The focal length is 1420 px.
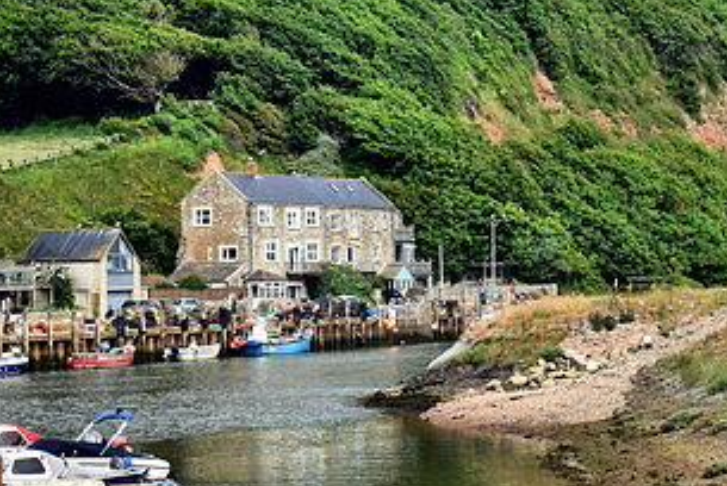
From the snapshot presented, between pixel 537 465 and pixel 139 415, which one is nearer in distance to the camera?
pixel 537 465

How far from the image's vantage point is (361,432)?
53.5 metres

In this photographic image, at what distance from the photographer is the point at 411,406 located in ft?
201

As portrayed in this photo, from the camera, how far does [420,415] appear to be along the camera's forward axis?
57.7m

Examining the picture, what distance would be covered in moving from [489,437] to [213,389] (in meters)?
22.9

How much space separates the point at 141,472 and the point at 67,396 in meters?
28.7

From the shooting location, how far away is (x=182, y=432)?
54.2 metres

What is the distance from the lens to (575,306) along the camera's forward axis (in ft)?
235

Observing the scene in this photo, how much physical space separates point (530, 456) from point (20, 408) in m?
25.9

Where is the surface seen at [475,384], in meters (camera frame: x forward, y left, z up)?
(62.36, -4.93, -6.24)

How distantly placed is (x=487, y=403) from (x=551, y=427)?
20.4ft

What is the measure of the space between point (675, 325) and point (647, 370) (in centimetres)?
784

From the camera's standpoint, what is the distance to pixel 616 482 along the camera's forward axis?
38.9 m

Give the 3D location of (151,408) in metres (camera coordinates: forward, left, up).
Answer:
(62.01, 9.15, -7.18)

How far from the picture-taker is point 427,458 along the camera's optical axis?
152 feet

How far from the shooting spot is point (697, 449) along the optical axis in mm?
40547

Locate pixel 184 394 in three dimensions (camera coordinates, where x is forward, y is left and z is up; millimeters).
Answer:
(68173, 8487, -7218)

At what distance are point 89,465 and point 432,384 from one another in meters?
27.6

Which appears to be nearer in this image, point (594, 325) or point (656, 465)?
point (656, 465)

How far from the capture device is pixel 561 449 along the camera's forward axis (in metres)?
46.5
